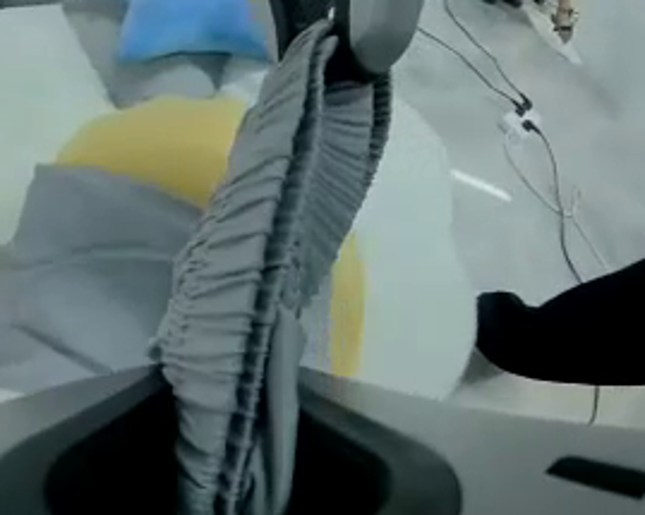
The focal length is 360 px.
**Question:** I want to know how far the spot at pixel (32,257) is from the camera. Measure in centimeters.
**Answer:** About 24.1cm

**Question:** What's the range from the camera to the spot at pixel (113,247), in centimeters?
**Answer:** About 26.8cm

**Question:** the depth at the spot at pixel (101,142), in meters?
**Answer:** About 0.309m

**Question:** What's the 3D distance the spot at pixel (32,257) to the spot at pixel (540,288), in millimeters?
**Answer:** About 986mm

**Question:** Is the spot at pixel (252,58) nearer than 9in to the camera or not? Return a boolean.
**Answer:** False

